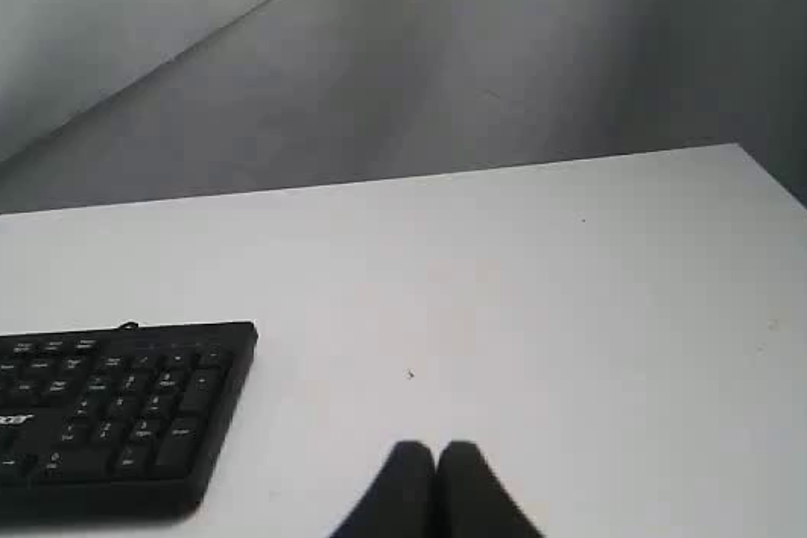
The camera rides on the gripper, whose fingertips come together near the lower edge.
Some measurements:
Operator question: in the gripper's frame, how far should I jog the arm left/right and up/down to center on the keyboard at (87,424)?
Left: 17.2 centimetres; down: 10.8 centimetres
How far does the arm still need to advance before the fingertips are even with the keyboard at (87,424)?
24.5 centimetres
